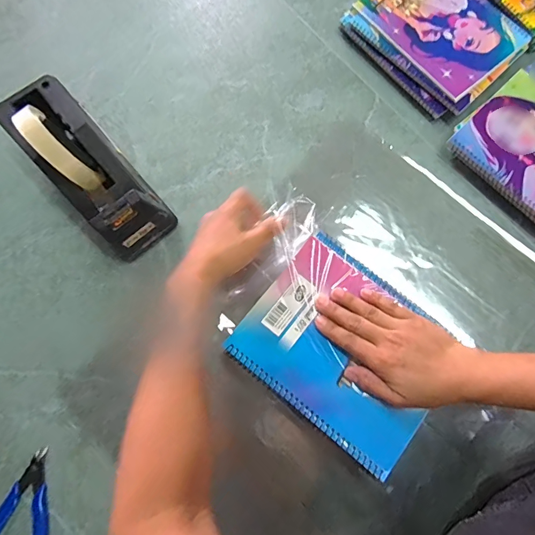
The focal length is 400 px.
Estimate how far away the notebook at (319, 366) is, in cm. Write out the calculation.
Endpoints: (267, 288), (425, 418)
True span ~ 20.8 cm
Span in pixels = sqrt((425 - 267)**2 + (418 - 288)**2) = 205 px
Distance from the camera = focal length * true span / span in pixels = 400 * 20.8 / 205 = 40.6 cm
